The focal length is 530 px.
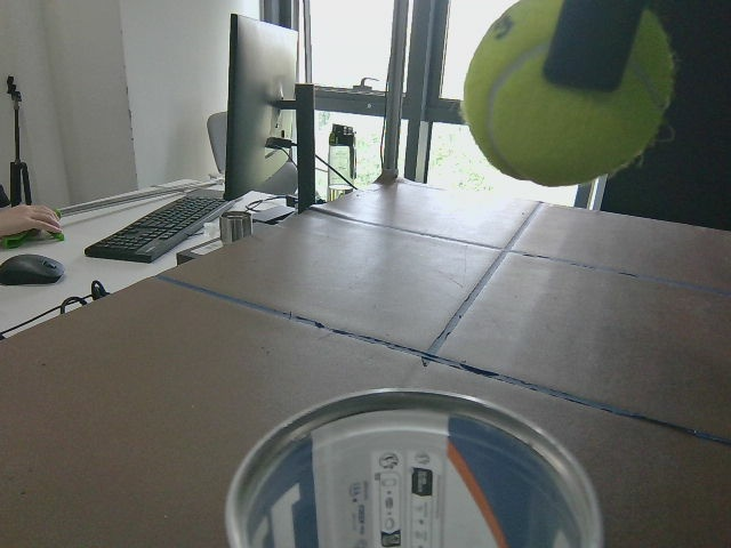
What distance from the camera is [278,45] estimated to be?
3.594ft

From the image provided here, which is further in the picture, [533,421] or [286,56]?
[286,56]

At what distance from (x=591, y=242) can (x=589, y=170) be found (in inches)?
33.68

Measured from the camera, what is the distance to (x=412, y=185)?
1345 millimetres

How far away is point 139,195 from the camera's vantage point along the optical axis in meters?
1.464

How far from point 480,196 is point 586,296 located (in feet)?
1.855

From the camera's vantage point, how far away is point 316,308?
666 mm

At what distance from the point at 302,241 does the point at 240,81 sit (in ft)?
1.006

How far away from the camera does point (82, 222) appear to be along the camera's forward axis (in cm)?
122.4

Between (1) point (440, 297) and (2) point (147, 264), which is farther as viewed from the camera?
(2) point (147, 264)

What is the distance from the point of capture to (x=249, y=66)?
961 mm

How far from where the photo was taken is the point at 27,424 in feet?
1.435

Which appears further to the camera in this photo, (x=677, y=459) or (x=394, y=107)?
(x=394, y=107)

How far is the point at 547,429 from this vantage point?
1.543 feet

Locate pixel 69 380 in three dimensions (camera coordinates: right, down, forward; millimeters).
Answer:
(-278, 98, 496)

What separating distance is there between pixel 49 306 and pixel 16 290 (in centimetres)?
9.6

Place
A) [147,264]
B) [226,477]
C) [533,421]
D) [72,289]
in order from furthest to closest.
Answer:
[147,264], [72,289], [533,421], [226,477]

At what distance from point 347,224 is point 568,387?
1.862 ft

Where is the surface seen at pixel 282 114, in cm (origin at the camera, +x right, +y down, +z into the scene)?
(-18.6, -36.4, 119.6)

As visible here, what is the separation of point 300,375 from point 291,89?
0.889 m

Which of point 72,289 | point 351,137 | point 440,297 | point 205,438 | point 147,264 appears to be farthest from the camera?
point 351,137

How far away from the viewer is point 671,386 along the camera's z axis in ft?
1.797

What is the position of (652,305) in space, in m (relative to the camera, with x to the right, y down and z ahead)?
(0.400, 0.041, 0.738)
